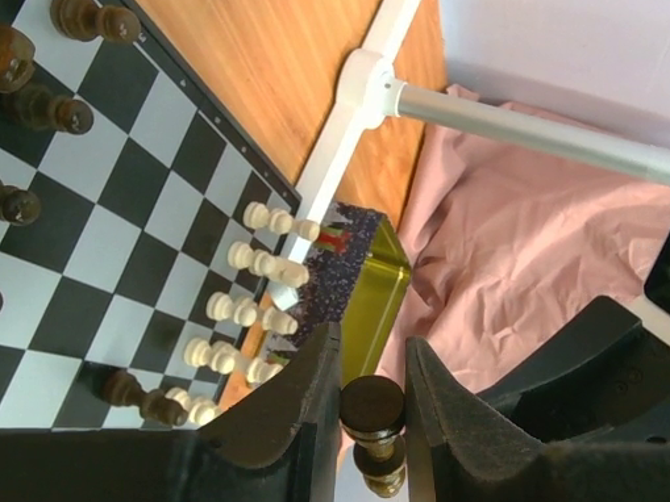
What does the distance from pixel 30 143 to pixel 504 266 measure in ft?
1.856

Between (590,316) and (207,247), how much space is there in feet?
0.656

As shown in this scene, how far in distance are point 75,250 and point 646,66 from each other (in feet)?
1.997

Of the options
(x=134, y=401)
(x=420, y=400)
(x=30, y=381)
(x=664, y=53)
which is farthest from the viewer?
(x=664, y=53)

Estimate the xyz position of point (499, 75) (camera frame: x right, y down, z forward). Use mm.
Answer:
(208, -220, 709)

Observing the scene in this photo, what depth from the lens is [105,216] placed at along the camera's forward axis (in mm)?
246

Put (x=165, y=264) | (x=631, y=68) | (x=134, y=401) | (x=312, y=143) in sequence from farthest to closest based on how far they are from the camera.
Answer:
(x=631, y=68) > (x=312, y=143) > (x=165, y=264) > (x=134, y=401)

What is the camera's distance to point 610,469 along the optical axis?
3.1cm

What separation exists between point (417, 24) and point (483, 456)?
56.2 cm

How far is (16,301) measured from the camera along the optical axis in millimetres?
216

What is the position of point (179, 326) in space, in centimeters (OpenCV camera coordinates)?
(-8.4, 4.2, 31.6)

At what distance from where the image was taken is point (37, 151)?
8.20 inches

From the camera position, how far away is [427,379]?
10.4cm

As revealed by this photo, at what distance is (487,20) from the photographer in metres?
0.633

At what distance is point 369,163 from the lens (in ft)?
1.817

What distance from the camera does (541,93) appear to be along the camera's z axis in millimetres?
708

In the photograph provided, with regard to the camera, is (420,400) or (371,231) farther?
(371,231)

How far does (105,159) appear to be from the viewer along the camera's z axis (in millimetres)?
238

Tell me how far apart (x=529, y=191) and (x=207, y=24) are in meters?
0.495

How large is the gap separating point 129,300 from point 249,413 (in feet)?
0.664

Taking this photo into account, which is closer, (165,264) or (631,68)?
(165,264)

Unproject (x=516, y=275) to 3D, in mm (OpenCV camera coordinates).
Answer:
(223, 30, 682)

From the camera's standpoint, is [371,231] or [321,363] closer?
[321,363]
